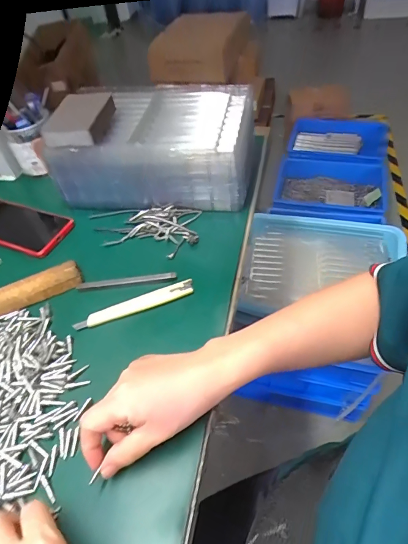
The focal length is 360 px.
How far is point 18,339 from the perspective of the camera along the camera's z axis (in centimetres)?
39.8

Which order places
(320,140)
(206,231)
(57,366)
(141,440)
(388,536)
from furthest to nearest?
1. (320,140)
2. (206,231)
3. (57,366)
4. (141,440)
5. (388,536)

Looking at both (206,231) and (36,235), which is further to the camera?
(36,235)

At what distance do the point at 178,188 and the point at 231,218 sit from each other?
8.5cm

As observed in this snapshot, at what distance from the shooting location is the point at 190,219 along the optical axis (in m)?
0.512

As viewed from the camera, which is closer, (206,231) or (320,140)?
(206,231)

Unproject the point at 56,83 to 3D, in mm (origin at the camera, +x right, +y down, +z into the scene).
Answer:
(-773, -988, 1912)

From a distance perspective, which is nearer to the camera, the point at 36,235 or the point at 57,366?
the point at 57,366

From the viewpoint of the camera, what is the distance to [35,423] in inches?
13.55

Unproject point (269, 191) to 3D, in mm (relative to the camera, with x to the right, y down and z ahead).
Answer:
(283, -349, 1581)

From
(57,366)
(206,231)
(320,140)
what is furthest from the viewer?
(320,140)

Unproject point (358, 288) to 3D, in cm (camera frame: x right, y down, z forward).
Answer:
(14.7, 1.5, 34.5)

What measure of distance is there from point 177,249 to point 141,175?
0.370ft

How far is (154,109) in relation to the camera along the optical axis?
504 millimetres

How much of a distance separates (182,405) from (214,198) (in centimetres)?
29.7

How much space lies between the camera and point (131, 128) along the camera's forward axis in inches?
19.07

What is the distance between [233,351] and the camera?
0.314 metres

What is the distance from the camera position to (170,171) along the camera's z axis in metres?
0.480

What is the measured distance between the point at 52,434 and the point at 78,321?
0.124 metres

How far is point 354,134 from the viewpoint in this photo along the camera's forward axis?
5.199ft

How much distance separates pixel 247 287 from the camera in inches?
29.73

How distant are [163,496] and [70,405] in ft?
0.402

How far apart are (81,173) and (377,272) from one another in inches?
15.65
